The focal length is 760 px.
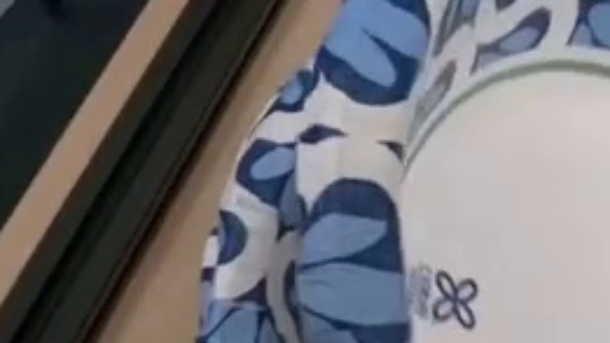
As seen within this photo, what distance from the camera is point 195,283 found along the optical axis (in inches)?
7.91

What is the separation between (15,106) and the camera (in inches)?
20.91

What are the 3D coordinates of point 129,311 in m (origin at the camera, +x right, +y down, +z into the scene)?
(-0.045, 0.036, 0.196)

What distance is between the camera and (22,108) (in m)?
0.530

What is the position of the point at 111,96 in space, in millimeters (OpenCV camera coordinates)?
(-51, -19, 210)

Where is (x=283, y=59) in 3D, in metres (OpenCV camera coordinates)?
(-0.006, -0.033, 0.233)

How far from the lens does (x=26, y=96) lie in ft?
1.749

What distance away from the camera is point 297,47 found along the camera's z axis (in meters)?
0.236

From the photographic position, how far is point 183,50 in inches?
8.56

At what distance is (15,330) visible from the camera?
177 millimetres

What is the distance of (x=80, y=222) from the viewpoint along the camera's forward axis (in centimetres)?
19.0

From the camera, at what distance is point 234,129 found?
21.8 centimetres
